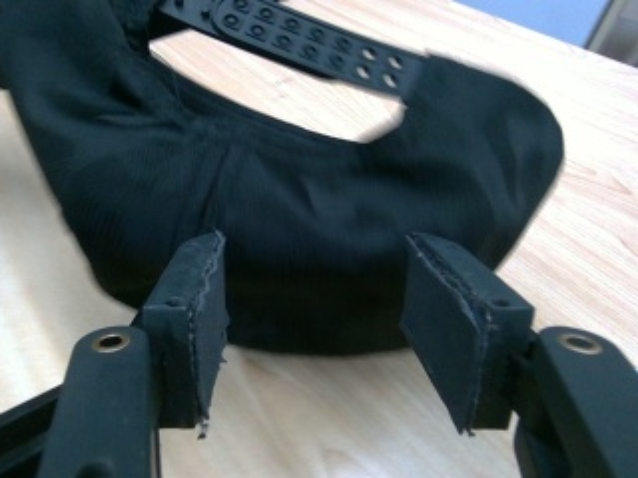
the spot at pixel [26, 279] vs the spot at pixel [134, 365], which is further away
spot at pixel [26, 279]
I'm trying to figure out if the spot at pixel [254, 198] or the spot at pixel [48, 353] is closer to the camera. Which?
spot at pixel [254, 198]
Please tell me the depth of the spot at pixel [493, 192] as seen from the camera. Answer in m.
0.144
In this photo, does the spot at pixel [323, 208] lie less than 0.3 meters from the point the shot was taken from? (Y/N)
Y
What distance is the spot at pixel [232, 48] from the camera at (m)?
0.435
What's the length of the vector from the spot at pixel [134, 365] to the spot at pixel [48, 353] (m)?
0.188
